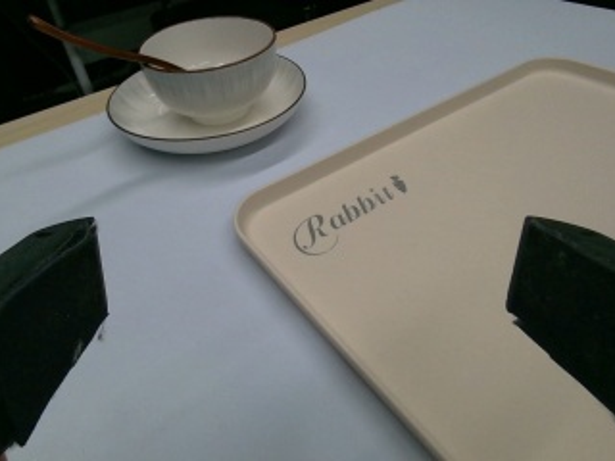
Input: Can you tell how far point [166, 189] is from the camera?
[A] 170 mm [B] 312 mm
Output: B
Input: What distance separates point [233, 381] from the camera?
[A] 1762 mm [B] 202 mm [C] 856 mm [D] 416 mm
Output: B
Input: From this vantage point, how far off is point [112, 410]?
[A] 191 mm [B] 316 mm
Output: A
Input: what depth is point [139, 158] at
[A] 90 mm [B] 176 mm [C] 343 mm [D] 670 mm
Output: C
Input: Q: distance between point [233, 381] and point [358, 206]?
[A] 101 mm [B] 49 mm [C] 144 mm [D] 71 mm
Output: C
